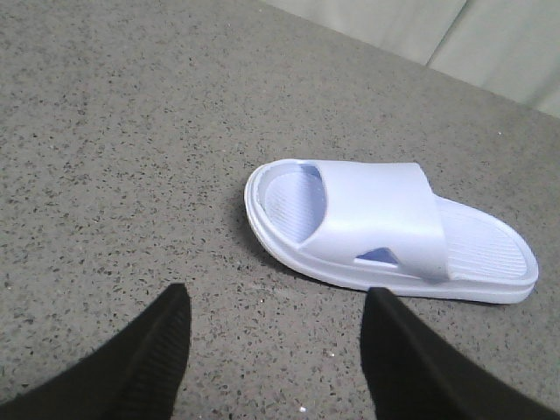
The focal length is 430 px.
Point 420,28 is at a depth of 55.4 cm.
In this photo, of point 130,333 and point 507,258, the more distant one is point 507,258.
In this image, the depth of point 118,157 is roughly 28.9 cm.
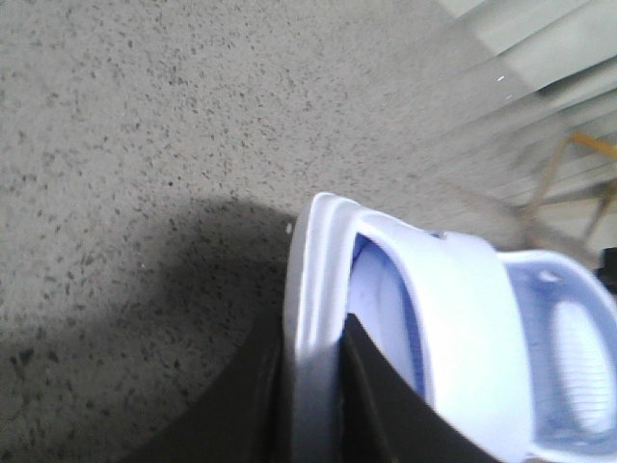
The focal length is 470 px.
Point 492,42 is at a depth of 63.6 cm.
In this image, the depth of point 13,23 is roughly 15.6 cm.
